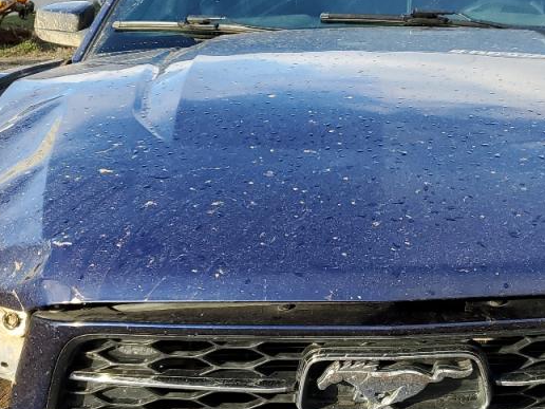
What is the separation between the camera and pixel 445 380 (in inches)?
55.7

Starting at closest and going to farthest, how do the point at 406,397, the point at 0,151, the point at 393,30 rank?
the point at 406,397, the point at 0,151, the point at 393,30

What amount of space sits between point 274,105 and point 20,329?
2.26 feet

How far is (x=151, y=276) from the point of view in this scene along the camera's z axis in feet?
4.78

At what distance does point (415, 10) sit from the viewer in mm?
2835

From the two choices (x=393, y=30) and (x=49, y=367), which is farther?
(x=393, y=30)

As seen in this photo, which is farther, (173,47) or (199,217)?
(173,47)

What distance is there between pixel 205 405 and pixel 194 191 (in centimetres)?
36

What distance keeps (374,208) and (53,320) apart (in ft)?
1.71

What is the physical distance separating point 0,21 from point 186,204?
602 inches

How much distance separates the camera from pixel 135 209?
1.60m

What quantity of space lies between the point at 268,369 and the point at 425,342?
0.81 ft

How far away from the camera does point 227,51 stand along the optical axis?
2457 mm

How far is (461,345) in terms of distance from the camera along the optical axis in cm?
140

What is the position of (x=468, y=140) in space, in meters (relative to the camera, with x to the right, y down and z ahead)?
(0.36, -0.12, 1.74)

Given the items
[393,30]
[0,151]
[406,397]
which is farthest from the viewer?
[393,30]

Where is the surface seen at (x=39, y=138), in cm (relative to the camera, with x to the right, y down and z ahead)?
(-45, -12, 195)

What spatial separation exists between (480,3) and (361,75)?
3.06 ft

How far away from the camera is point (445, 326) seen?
1381 mm

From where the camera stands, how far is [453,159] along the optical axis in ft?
5.45

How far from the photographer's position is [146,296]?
144cm

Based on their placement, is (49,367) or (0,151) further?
(0,151)

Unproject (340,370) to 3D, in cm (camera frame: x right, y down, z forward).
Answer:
(10, 25, 141)
